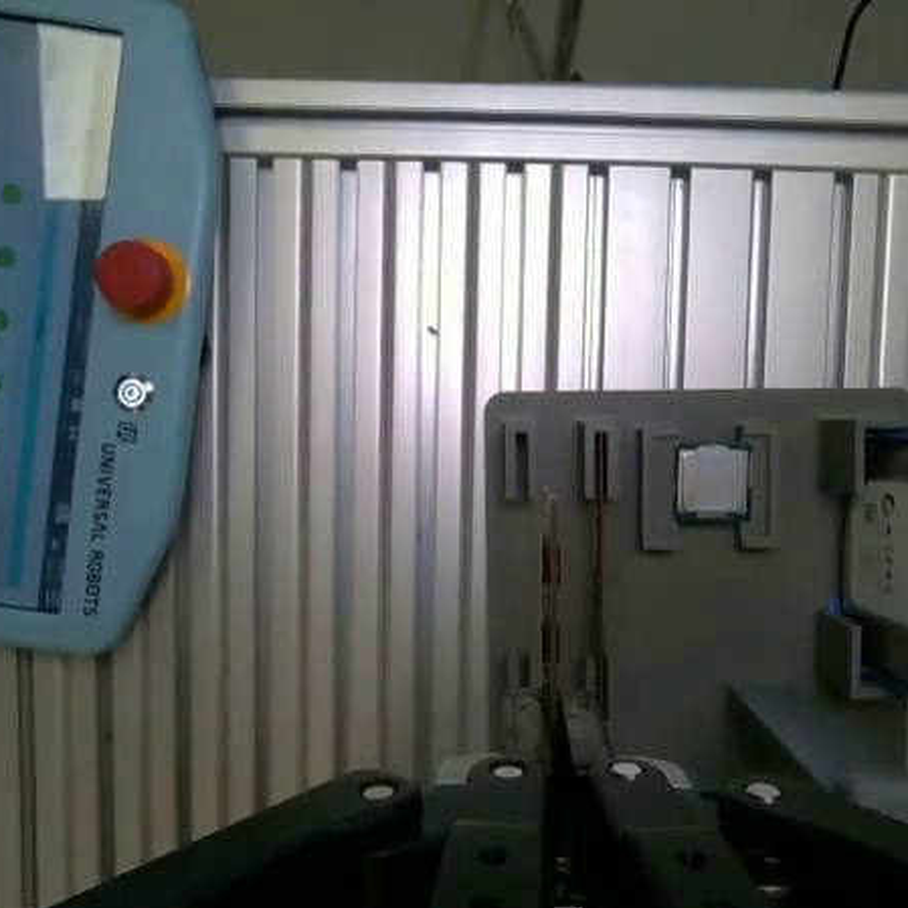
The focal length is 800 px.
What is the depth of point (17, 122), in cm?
34.8
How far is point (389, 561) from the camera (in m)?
0.39
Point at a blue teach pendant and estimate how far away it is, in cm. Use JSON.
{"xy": [7, 365], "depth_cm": 35.7}
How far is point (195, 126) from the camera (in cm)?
34.6
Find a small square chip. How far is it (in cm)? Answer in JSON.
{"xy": [712, 480], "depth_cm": 37.2}
